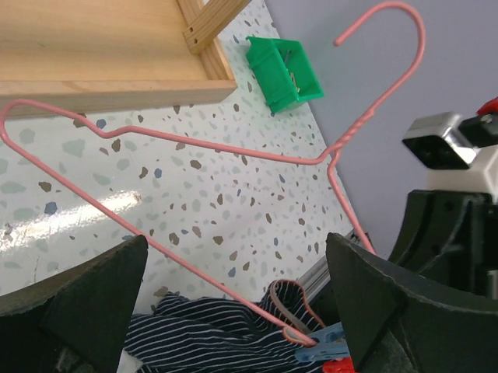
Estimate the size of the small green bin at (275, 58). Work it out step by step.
Physical size ≈ 15.1 cm
Edge pixels: (267, 38), (298, 105)
Size in pixels = sqrt((298 - 267)^2 + (105 - 38)^2) = 74 px
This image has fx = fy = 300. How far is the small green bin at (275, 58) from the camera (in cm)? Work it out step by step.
Distance = focal length * physical size / size in pixels = 300 * 15.1 / 74 = 61.2 cm
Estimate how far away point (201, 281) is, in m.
0.441
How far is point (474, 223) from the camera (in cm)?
19.9
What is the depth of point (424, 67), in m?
0.628
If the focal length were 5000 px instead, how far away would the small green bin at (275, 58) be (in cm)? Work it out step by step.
Distance = focal length * physical size / size in pixels = 5000 * 15.1 / 74 = 1020.3 cm
